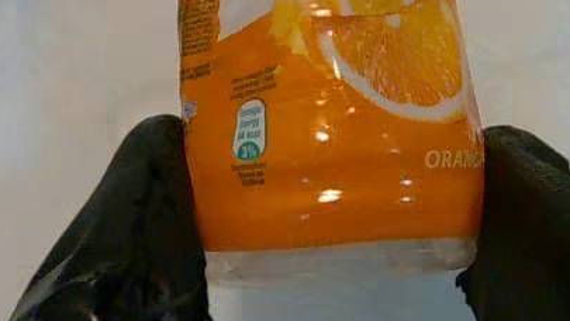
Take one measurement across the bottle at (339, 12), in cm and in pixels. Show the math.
Physical size ≈ 4.4 cm
Edge pixels: (179, 28), (455, 2)
Size in pixels = √((455 - 179)² + (28 - 2)²) = 277 px
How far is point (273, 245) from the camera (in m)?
0.077
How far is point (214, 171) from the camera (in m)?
0.082
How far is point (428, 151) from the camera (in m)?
0.077
